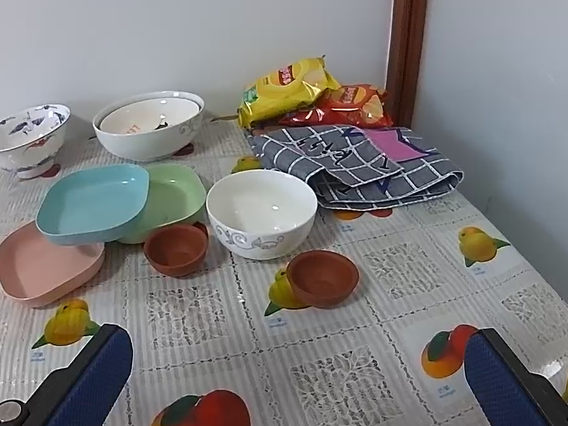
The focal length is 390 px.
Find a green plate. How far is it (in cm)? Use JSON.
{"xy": [176, 198], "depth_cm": 52.2}
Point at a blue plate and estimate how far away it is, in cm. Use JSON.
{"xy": [91, 207], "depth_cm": 44.6}
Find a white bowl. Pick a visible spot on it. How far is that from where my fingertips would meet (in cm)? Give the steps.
Where the fingertips would meet: pixel (302, 325), depth ≈ 12.9 cm
White bowl: pixel (260, 213), depth ≈ 47.4 cm
Forward = object depth - fingertip depth = 47.4 - 12.9 = 34.5 cm
Right of the fingertips ≈ -4.8 cm
Down from the fingertips ≈ -4.2 cm
Straight-line distance = √(forward² + right² + down²) = √(34.5² + (-4.8)² + (-4.2)²) = 35.1 cm
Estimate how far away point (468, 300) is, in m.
0.396
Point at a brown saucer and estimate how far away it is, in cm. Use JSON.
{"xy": [321, 276], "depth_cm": 40.7}
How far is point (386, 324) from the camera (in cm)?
37.2
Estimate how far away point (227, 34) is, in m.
0.688
